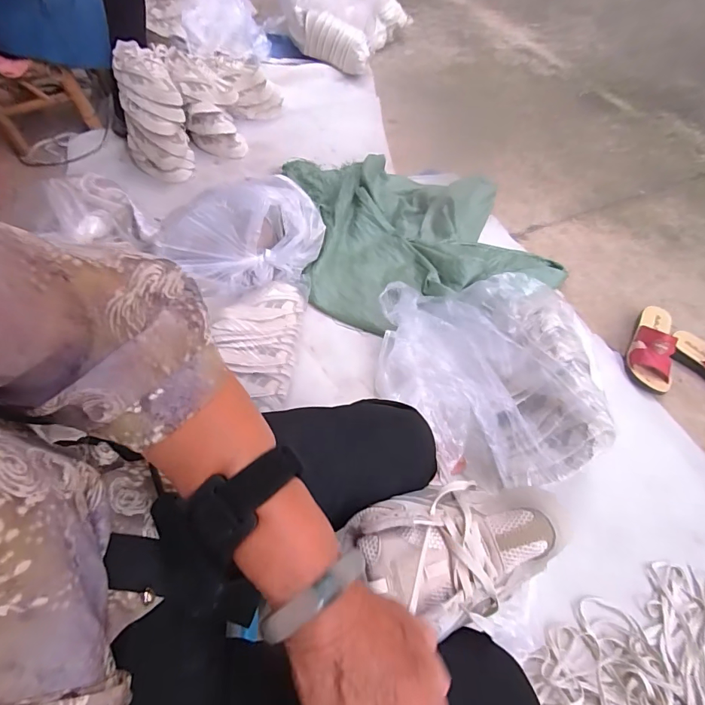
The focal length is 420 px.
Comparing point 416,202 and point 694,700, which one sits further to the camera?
point 416,202

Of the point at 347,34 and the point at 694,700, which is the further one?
the point at 347,34

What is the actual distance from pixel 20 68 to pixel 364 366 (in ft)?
4.371

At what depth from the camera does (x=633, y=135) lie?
153.9cm

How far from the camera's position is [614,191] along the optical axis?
1308 millimetres

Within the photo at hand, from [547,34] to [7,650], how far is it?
2.693 m

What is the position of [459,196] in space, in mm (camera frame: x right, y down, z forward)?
(289, -421, 1127)

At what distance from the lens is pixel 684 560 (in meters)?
0.722

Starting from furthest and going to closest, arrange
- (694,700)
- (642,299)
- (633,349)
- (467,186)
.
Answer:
(467,186) → (642,299) → (633,349) → (694,700)

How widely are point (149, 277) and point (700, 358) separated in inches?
44.13

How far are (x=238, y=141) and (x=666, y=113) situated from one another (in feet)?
5.481

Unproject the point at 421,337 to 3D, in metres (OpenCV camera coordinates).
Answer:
(0.137, -0.031, 0.830)

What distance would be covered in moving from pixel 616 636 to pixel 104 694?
2.526 ft

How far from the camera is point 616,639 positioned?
655 mm

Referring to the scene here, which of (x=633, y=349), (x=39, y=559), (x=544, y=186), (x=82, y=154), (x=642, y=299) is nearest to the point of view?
(x=39, y=559)

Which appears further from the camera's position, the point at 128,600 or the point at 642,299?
the point at 642,299

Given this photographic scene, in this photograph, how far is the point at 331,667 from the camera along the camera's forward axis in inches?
7.95

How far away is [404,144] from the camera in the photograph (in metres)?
1.411

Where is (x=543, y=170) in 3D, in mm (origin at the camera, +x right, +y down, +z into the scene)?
(612, -583, 1342)

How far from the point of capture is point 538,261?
1072 millimetres

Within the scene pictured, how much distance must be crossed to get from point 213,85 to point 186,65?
0.086 metres

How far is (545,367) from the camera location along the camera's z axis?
74.1 cm

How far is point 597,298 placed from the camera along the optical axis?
105.4 centimetres
